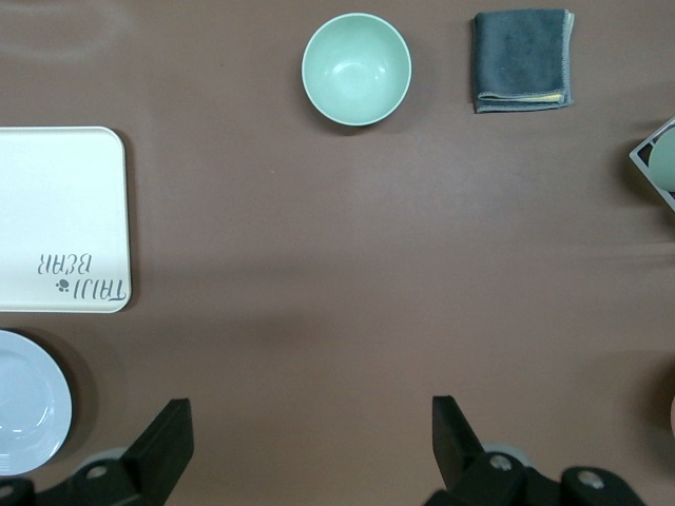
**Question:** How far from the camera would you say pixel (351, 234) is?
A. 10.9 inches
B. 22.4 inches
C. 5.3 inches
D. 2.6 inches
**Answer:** B.

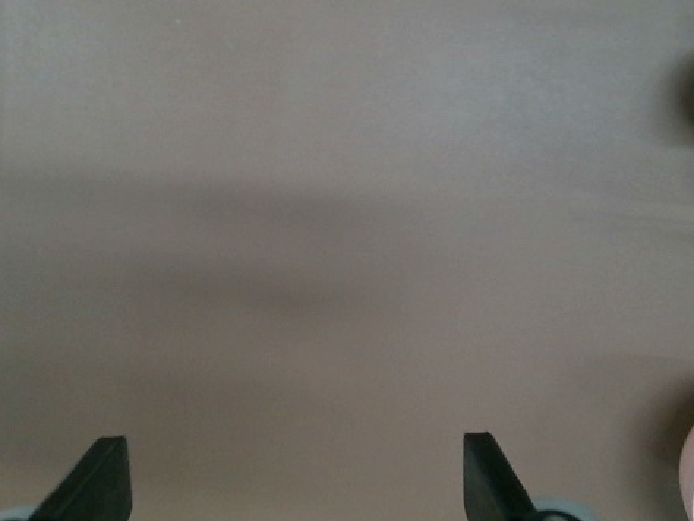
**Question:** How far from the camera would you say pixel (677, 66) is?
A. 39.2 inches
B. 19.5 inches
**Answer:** B.

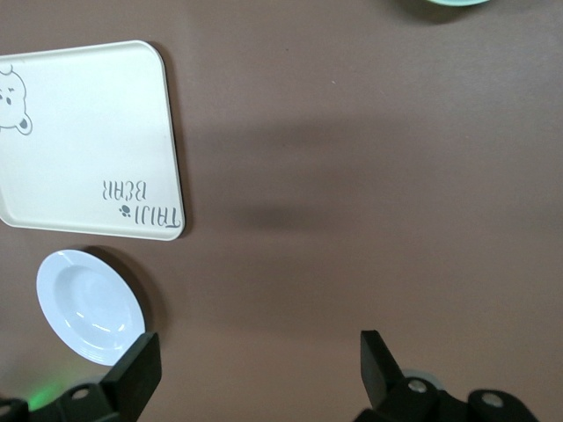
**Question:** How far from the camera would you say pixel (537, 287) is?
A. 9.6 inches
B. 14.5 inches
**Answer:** B.

